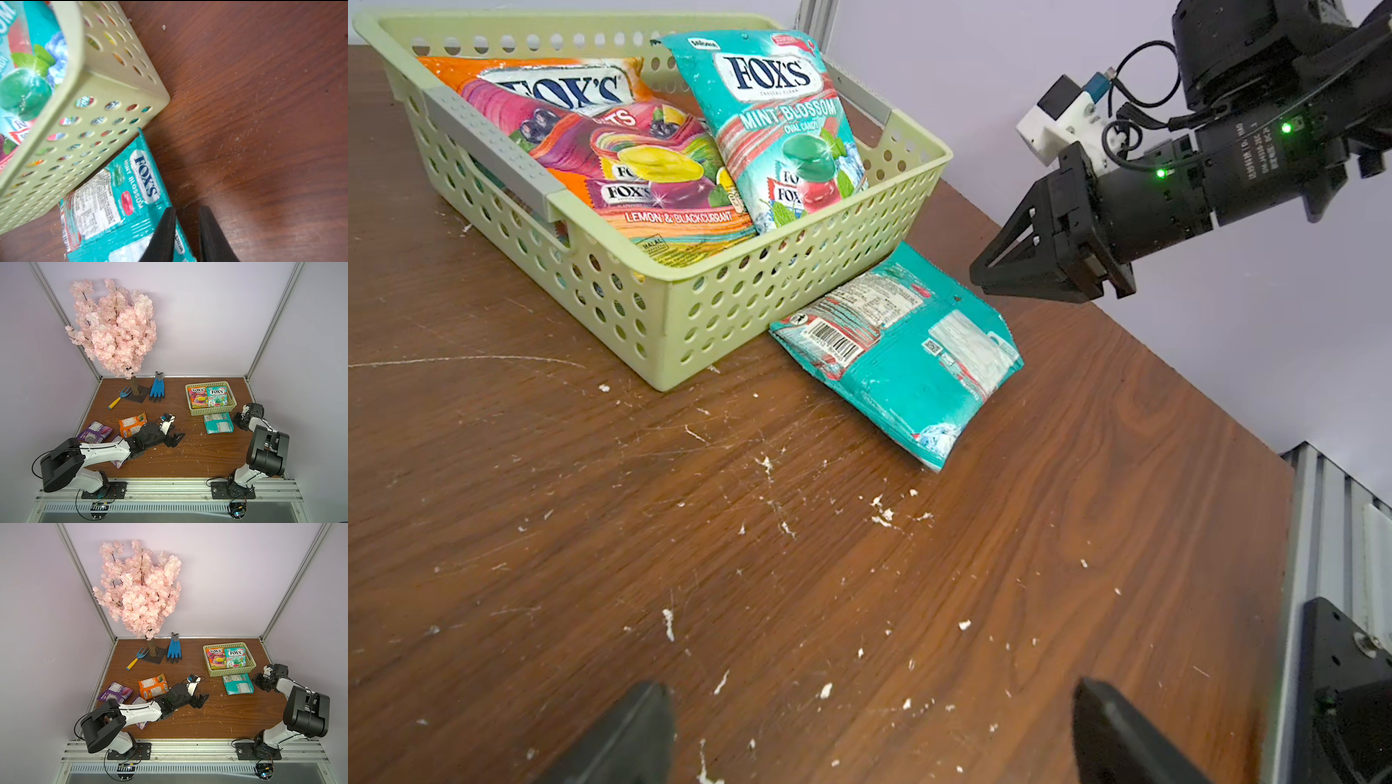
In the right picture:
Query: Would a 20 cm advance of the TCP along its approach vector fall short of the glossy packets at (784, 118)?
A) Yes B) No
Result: A) Yes
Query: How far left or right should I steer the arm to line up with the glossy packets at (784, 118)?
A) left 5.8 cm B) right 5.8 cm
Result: A) left 5.8 cm
